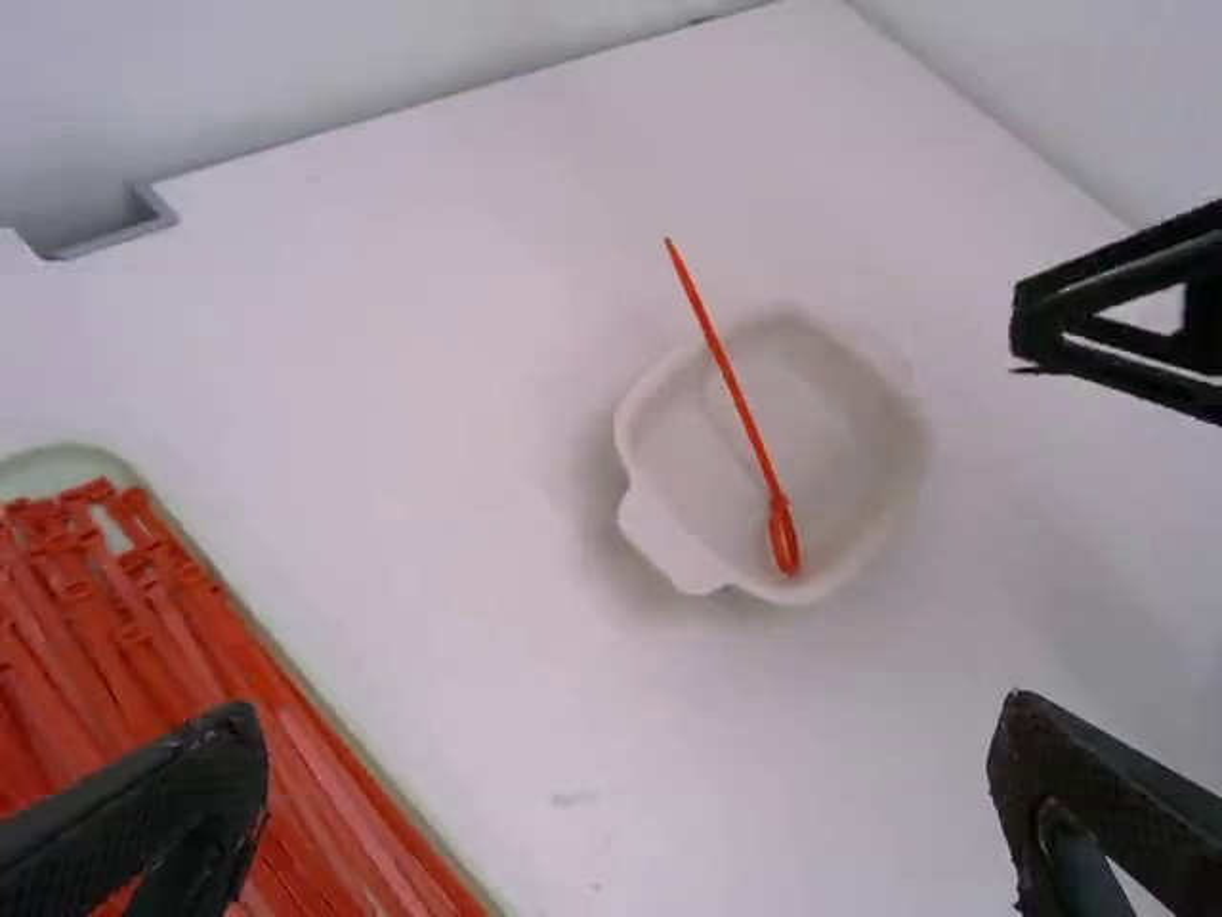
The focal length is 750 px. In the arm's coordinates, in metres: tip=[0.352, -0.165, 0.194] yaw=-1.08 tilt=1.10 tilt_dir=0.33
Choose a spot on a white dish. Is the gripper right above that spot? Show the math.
White dish: at (842, 430)
Going straight down, the gripper lands at: (454, 902)
Gap right in the picture ≈ 0.206 m
Gap up in the picture ≈ 0.257 m
Picture right, in the arm's axes = (cos(yaw), sin(yaw)) = (cos(-1.08), sin(-1.08)) = (0.471, -0.882)
Picture up, in the arm's axes = (-sin(yaw), cos(yaw)) = (0.882, 0.471)
Move = gap right × picture right + gap up × picture up = 0.206 × (0.471, -0.882) + 0.257 × (0.882, 0.471) = (0.324, -0.061) m
Target = tip + move = (0.352, -0.165) + (0.324, -0.061) = (0.676, -0.226) m
Distance to move = √(0.324² + (-0.061)²) = 0.330 m
Lined up (within 0.02 m)? 0.330 ≥ 0.02, so no
